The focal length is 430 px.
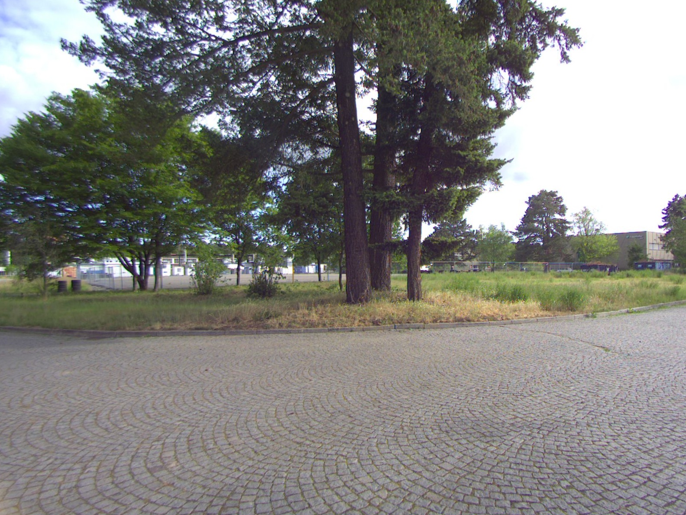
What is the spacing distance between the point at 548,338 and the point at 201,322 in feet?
27.1

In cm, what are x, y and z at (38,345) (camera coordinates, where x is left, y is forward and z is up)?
(630, 910, -176)

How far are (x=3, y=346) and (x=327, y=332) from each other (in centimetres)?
660

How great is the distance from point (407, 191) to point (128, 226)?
16119 mm

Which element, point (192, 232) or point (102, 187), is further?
point (192, 232)

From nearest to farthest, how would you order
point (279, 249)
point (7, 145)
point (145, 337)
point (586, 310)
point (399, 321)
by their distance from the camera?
1. point (145, 337)
2. point (399, 321)
3. point (586, 310)
4. point (7, 145)
5. point (279, 249)

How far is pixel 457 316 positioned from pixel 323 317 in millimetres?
3813

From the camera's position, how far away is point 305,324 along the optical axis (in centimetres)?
1114

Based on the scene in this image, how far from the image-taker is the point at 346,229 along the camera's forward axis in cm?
1284

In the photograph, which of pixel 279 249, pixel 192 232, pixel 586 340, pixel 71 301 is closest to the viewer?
pixel 586 340

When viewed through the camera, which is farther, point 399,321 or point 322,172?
point 322,172

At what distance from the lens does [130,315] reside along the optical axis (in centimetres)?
1218

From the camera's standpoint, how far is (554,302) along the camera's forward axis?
1450cm

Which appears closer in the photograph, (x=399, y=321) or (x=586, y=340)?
(x=586, y=340)

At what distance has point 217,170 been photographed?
41.3 feet

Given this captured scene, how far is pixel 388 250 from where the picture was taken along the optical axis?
15.1 meters

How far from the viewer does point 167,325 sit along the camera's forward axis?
11.2 meters

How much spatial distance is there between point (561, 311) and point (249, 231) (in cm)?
2263

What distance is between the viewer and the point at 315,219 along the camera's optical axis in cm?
1330

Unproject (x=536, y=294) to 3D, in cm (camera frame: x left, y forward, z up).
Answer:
(-660, 1424, -122)

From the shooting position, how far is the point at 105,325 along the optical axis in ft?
37.8

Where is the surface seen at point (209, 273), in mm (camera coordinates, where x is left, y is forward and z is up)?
(6446, 20992, -753)

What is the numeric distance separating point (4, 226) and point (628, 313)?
2737cm
